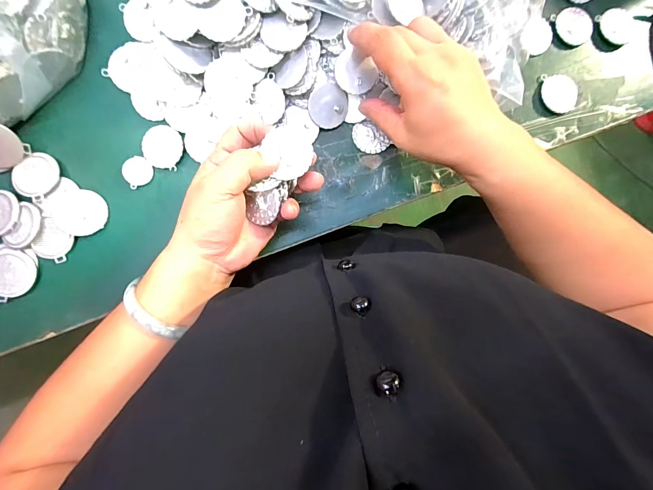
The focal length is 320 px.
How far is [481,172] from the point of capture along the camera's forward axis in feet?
0.76

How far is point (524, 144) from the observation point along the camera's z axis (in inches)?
9.11

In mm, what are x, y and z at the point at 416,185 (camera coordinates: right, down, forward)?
(87, -57, 304)

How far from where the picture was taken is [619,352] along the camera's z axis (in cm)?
15.4

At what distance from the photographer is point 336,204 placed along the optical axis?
0.985ft

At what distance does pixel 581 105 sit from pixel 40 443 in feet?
1.72

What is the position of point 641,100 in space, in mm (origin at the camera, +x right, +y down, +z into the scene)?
(312, -143, 314)

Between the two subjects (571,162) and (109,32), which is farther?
(571,162)

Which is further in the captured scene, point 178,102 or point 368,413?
point 178,102

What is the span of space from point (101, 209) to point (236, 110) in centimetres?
15.2

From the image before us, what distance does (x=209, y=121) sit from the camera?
28.0 centimetres

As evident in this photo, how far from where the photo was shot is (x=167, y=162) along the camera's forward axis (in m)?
0.29

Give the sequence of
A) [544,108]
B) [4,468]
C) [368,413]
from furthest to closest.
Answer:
[544,108] → [4,468] → [368,413]

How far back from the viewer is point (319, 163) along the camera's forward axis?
0.985ft

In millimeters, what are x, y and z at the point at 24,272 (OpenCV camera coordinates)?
(-265, 24, 278)

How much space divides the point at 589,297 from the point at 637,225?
0.217 ft

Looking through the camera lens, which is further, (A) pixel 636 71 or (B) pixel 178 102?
(A) pixel 636 71

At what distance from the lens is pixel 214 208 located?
206 mm

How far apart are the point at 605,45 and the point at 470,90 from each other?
0.694 feet

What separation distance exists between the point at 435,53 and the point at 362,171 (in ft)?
0.37

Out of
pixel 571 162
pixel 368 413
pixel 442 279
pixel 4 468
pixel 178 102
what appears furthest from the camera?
pixel 571 162

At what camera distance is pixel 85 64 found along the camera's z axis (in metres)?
0.29

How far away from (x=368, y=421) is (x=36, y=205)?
32.9 centimetres
